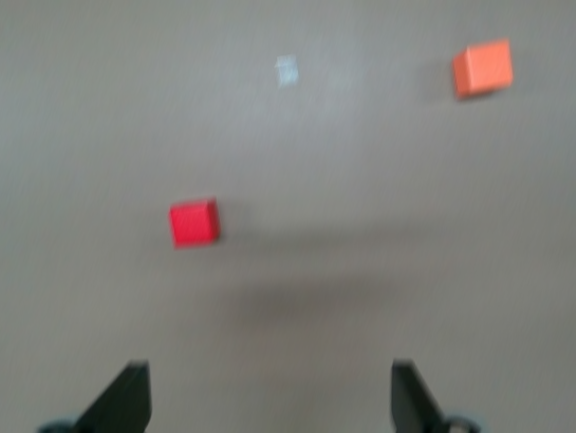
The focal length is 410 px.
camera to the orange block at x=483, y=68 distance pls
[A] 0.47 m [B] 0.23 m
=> A
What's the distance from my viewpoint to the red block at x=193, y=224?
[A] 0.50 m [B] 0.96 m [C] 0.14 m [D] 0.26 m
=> A
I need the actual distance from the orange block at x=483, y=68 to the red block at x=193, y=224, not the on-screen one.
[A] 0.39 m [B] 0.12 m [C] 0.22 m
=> A
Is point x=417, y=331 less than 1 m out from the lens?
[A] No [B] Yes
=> B
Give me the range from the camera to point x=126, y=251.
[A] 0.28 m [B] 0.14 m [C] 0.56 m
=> C
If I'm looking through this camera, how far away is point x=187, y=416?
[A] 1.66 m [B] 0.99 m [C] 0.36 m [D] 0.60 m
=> D
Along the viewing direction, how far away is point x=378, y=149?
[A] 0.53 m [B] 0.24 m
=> A
